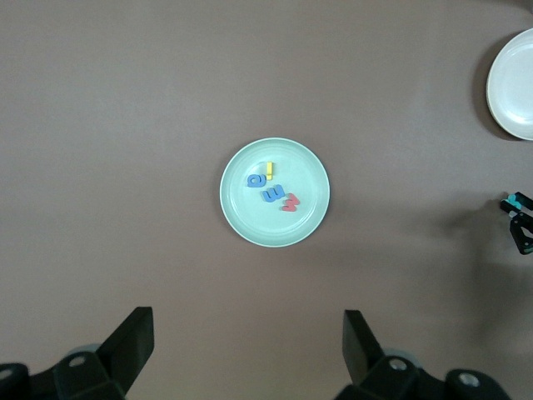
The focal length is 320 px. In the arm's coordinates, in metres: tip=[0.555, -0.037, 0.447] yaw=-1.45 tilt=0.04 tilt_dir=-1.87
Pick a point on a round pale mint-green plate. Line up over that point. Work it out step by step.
Round pale mint-green plate: at (258, 220)
Spot straight below the gripper: (255, 212)
Gap right in the image ≈ 0.005 m
Gap up in the image ≈ -0.016 m
Image right, in the arm's axes = (cos(yaw), sin(yaw)) = (cos(-1.45), sin(-1.45)) = (0.121, -0.993)
Image up, in the arm's axes = (-sin(yaw), cos(yaw)) = (0.993, 0.121)
Move = gap right * image right + gap up * image up = 0.005 * (0.121, -0.993) + (-0.016) * (0.993, 0.121) = (-0.015, -0.007) m
Goal = tip + move = (0.555, -0.037) + (-0.015, -0.007) = (0.540, -0.044) m
Distance to move = sqrt((-0.015)^2 + (-0.007)^2) = 0.017 m
Already lined up (within 0.02 m)? 0.017 < 0.02, so yes
